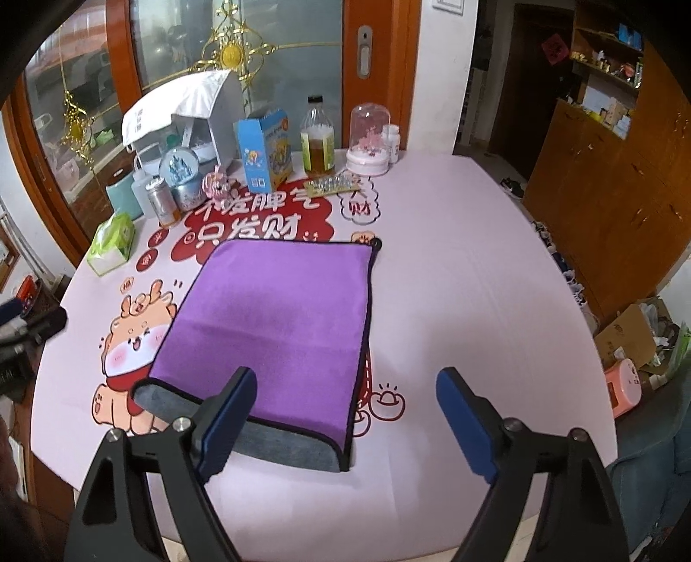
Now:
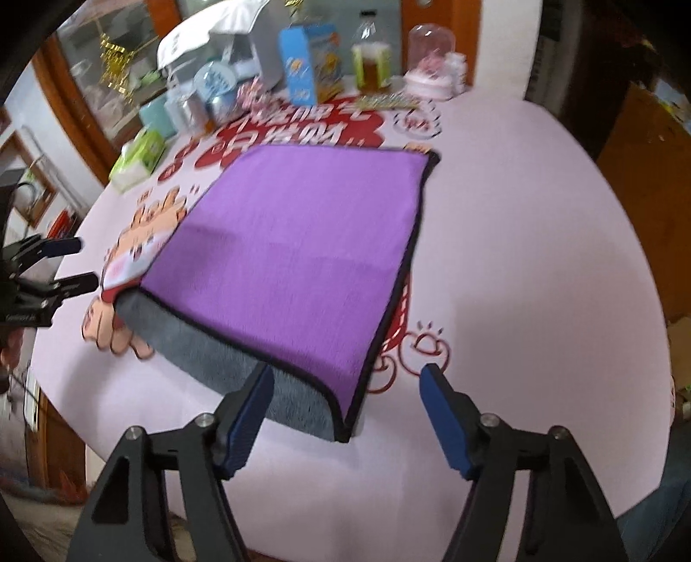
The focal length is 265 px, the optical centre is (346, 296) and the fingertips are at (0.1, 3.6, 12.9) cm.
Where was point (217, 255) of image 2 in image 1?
[216, 347]
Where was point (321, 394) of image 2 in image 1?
[325, 442]
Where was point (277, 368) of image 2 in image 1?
[292, 431]
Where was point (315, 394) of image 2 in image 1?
[321, 443]
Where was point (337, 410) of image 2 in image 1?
[339, 450]
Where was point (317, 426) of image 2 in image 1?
[327, 464]
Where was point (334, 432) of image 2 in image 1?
[339, 465]
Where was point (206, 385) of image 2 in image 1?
[239, 452]
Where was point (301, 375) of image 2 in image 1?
[308, 433]
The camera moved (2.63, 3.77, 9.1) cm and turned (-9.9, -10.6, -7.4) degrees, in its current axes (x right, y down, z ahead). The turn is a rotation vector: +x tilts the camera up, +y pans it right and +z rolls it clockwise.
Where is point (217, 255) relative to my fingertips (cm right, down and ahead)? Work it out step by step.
In image 1: (216, 347)
Lens distortion: significant, but it mostly cancels in the depth
With the camera's turn undone = (216, 347) rotated by (9.9, 10.6, 7.4) degrees = (271, 286)
Disparity in x = 271 - 217 = 54 px
Pixels from centre = 271 - 346 = -75 px
Depth = (focal length · move right - pixels from centre · move ahead) / disparity = (265 · 2.63 - (-75) · 9.1) / 54 = (696.95 - (-682.5)) / 54 = 1379.45 / 54 = 25.5 cm
Right of the camera ≈ -13.6 cm
Down from the camera ≈ -4.4 cm
Offset = (right, down, depth) - fingertips = (-13.6, -4.4, 25.5) - (0.1, 3.6, 12.9) = (-13.7, -8.0, 12.6) cm
Between the fingers? no
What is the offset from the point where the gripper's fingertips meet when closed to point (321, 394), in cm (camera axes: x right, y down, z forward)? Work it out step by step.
In image 1: (325, 442)
Lens distortion: too large to triangulate
Depth ≈ 16.7 cm
Right of the camera ≈ -1.7 cm
Down from the camera ≈ 6.5 cm
Offset = (right, down, depth) - fingertips = (-1.7, 6.5, 16.7) - (0.1, 3.6, 12.9) = (-1.8, 2.9, 3.8) cm
Between the fingers? no
